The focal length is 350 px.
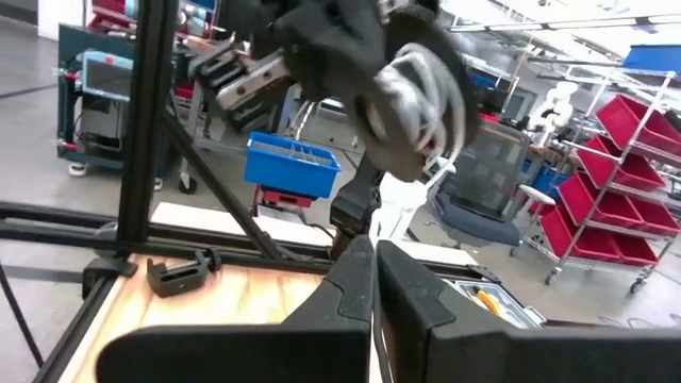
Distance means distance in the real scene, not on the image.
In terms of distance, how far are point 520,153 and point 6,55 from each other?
17.746ft

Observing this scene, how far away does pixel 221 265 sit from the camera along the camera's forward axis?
1.864ft

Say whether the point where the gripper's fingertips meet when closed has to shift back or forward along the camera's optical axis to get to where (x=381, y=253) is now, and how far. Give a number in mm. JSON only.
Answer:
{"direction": "back", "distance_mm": 19}

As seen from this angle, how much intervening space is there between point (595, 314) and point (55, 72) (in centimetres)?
388.1

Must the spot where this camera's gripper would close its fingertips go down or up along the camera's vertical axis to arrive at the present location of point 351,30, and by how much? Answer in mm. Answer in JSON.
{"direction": "up", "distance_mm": 116}

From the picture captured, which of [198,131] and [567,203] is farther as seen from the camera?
[567,203]

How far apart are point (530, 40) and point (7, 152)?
18.674ft

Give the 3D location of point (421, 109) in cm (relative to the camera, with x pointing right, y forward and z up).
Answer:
(3.4, 14.6, 3.6)

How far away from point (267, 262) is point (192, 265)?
5.00 inches

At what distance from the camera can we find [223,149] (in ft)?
8.08

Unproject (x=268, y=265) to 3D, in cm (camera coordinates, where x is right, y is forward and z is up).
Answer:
(-12.6, 59.2, -12.4)

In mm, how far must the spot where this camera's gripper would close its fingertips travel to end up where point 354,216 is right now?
484

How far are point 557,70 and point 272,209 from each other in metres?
4.69

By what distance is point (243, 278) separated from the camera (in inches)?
21.76

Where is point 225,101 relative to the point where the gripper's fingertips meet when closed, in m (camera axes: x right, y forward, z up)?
(-0.086, 0.113, 0.078)

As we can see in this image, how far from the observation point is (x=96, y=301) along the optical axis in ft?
1.40

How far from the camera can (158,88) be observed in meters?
0.45

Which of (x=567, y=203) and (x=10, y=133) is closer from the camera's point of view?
(x=10, y=133)

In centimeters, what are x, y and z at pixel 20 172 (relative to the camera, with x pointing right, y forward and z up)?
(-181.4, 192.6, 11.6)

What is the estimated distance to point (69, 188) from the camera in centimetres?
192.9

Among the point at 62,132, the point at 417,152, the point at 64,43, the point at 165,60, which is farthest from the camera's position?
the point at 62,132

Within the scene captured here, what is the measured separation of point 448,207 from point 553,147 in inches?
67.97

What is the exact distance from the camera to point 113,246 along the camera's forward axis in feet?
1.67

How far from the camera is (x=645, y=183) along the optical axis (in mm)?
2635

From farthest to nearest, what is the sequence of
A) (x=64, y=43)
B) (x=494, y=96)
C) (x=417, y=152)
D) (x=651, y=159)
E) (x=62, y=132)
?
(x=494, y=96), (x=651, y=159), (x=62, y=132), (x=64, y=43), (x=417, y=152)

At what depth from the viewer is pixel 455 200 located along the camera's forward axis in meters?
2.34

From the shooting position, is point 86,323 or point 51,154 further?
point 51,154
